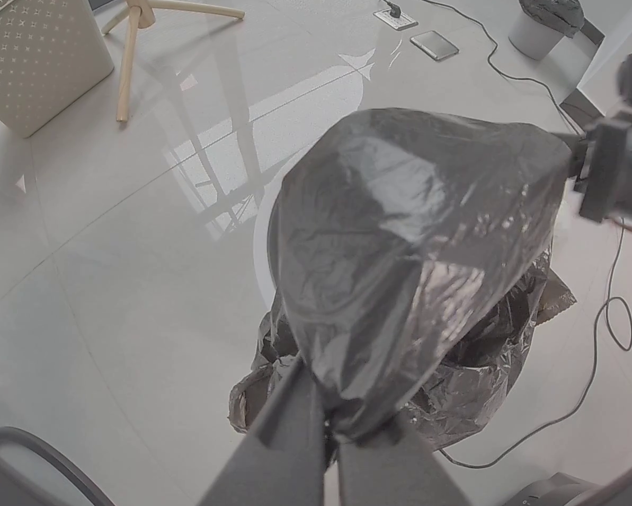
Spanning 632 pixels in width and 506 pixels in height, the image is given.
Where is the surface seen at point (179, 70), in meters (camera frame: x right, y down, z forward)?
(-0.350, -0.436, 0.546)

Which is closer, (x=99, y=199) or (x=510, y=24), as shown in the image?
(x=99, y=199)

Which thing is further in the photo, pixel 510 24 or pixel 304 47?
pixel 510 24

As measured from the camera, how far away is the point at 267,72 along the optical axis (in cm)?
56.1

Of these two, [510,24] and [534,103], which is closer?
[534,103]

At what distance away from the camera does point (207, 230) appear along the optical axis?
1.521ft

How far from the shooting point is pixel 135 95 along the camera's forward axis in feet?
1.709

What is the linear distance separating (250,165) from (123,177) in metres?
0.266

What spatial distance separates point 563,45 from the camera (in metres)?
0.779

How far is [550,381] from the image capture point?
43.2cm

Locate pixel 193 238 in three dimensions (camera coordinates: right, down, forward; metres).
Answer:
(-0.213, -0.020, 0.458)

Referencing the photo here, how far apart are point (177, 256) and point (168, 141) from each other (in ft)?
0.803

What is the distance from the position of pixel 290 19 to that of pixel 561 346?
108.7 centimetres

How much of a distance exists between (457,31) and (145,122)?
1013 mm

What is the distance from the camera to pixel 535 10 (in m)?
0.514

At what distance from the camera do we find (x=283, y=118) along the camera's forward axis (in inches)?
20.92

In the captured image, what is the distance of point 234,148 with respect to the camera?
505 mm

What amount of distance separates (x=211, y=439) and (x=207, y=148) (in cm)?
51.4

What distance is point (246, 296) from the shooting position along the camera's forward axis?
0.444 meters

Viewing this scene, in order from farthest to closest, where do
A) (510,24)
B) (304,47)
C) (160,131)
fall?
(510,24), (304,47), (160,131)

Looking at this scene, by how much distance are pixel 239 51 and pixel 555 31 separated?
41.68 inches

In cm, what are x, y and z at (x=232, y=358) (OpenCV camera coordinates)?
(-12.9, 16.7, 41.8)

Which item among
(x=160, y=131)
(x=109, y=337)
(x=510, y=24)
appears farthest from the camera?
(x=510, y=24)
